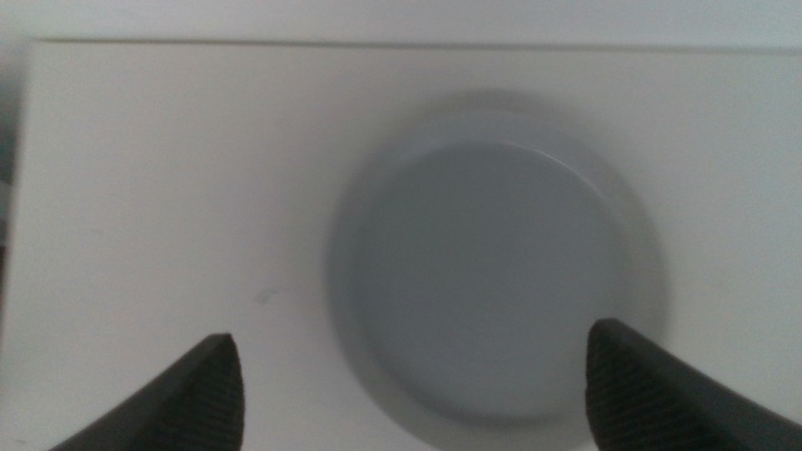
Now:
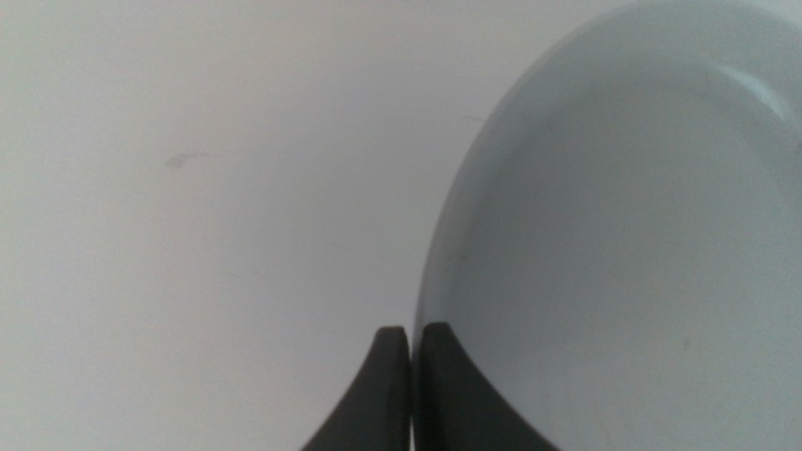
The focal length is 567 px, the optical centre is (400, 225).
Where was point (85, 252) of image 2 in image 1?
hidden
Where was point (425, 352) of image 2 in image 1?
on the gripper
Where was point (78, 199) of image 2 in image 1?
[171, 332]
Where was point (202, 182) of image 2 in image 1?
[275, 306]
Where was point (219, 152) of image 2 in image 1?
[289, 277]
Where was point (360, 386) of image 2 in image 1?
on the gripper
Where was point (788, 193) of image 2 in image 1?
out of view
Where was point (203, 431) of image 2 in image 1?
out of view
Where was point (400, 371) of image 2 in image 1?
on the gripper
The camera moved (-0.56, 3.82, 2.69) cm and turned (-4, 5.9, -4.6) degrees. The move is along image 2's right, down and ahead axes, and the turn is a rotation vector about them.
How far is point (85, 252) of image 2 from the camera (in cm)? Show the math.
In image 1: hidden, so can't triangulate
Depth: about 26.9 cm
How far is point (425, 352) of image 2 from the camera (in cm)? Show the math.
In image 1: it moves with the camera, so can't triangulate
Depth: about 10.4 cm
